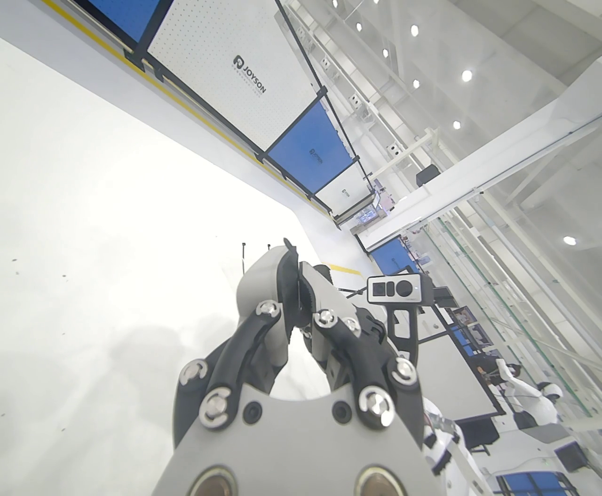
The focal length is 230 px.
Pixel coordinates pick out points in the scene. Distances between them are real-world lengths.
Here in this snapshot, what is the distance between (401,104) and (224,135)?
3.977 m

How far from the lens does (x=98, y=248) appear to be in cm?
20.6

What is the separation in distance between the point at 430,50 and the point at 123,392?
16.364 feet

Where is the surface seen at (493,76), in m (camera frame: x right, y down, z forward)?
(2.536, -2.426, 2.631)

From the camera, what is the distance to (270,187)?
2.234 meters

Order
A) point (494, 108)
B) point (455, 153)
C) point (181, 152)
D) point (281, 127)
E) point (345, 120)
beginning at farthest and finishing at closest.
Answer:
point (345, 120) > point (455, 153) > point (494, 108) > point (281, 127) > point (181, 152)

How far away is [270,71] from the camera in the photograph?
1.636 meters

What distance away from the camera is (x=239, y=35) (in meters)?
1.387

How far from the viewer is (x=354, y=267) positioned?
3202 mm

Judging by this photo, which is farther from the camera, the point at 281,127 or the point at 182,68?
the point at 281,127

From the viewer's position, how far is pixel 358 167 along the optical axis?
10.088 feet

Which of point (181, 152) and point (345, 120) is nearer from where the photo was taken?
point (181, 152)

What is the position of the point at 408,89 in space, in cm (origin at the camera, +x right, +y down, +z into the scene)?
(207.5, -325.5, 394.2)

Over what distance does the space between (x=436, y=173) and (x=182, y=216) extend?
4.128 meters

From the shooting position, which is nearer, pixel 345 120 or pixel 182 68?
pixel 182 68

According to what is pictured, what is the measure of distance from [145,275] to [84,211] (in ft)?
0.281

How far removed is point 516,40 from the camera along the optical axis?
86.16 inches

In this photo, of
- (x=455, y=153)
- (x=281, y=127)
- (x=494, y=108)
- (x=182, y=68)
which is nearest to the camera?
(x=182, y=68)

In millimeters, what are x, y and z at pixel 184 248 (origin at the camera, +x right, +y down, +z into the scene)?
(-158, -19, 294)

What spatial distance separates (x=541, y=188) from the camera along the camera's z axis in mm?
2958

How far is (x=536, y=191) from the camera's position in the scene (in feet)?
9.941

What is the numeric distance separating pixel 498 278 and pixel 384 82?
4.420 metres

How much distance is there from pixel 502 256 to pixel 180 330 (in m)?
5.323
